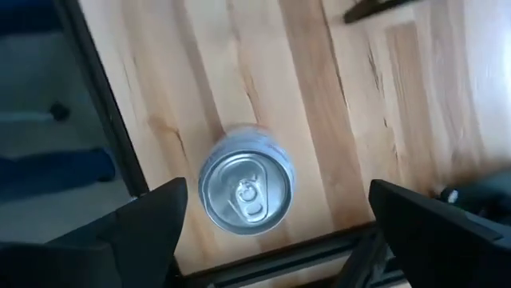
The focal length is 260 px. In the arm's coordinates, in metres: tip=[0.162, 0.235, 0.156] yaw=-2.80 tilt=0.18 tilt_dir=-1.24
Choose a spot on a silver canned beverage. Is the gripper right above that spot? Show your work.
Silver canned beverage: at (247, 171)
Where the gripper would land: (278, 161)
Offset right in the picture ~ -0.017 m
Offset up in the picture ~ -0.006 m
Picture right, in the arm's axes = (cos(yaw), sin(yaw)) = (cos(-2.80), sin(-2.80)) = (-0.942, -0.335)
Picture up, in the arm's axes = (-sin(yaw), cos(yaw)) = (0.335, -0.942)
Move = offset right * picture right + offset up * picture up = -0.017 * (-0.942, -0.335) + (-0.006) * (0.335, -0.942) = (0.014, 0.011) m
Target = tip + move = (0.162, 0.235) + (0.014, 0.011) = (0.176, 0.246) m
Length of the move = sqrt(0.014**2 + 0.011**2) = 0.018 m
Lined up (within 0.02 m)? 0.018 < 0.02, so yes
